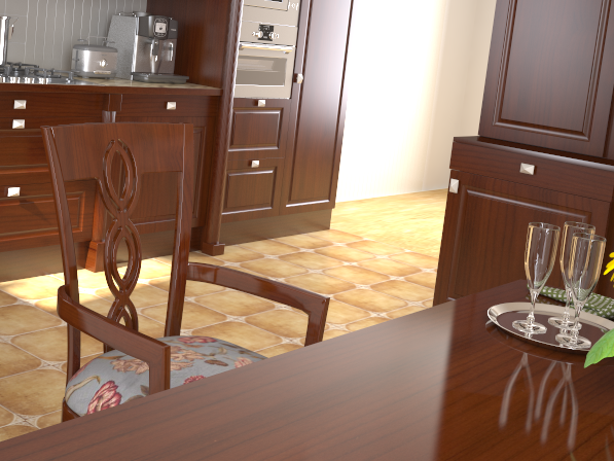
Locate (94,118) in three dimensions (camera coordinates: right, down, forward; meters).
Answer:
(-0.90, -0.47, 3.80)

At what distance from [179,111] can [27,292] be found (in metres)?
1.11

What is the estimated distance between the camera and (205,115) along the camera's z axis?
4.30 m

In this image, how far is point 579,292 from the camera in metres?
1.23

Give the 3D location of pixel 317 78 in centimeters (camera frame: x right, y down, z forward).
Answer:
(6, -83, 490)

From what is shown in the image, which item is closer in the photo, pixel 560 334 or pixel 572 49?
pixel 560 334

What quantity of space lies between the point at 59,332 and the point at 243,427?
8.05ft

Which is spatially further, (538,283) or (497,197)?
(497,197)

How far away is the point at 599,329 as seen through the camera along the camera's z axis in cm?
133

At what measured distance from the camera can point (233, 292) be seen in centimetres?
390

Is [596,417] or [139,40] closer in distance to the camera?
[596,417]

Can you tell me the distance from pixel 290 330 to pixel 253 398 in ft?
8.40

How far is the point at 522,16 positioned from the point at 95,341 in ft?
6.41

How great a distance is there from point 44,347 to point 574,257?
87.7 inches

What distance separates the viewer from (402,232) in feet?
18.2

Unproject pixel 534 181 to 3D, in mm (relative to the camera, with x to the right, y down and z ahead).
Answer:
(808, -175, 3248)

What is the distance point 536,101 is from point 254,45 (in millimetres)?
1589

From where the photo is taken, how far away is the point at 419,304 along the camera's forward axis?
13.3ft

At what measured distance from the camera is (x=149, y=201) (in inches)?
164

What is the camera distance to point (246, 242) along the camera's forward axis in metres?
4.78

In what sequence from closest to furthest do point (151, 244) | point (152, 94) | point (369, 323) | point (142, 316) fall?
point (142, 316)
point (369, 323)
point (152, 94)
point (151, 244)

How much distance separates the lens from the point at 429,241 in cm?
538

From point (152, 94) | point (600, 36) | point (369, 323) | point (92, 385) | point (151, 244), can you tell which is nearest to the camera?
point (92, 385)
